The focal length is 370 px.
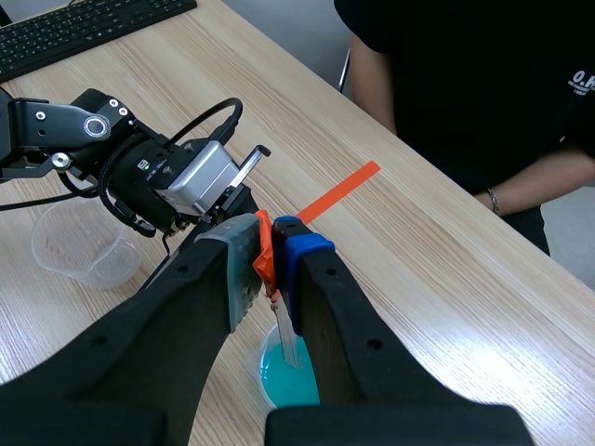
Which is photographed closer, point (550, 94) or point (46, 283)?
point (46, 283)

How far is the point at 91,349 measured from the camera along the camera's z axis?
0.199 ft

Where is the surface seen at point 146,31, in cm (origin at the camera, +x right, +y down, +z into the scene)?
(-29.1, -35.4, 66.9)

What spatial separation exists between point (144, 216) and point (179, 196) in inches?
3.32

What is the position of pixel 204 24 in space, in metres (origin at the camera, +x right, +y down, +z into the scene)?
(-0.185, -0.372, 0.682)

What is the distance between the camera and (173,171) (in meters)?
0.223

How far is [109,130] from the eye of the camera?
0.272 metres

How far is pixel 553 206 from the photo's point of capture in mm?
1413

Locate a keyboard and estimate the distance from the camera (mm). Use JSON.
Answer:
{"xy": [85, 28], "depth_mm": 649}

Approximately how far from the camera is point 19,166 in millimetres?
260

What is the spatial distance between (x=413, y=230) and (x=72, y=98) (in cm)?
56.7

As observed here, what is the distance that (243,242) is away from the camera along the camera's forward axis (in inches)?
4.36

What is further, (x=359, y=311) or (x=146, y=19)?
(x=146, y=19)

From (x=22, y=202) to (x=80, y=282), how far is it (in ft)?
0.521

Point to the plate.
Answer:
(286, 338)

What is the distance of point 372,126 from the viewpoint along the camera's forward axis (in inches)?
22.36

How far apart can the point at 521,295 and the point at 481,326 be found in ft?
0.227

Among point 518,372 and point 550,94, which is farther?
point 550,94

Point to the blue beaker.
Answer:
[283,382]

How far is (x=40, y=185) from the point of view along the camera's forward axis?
499 mm
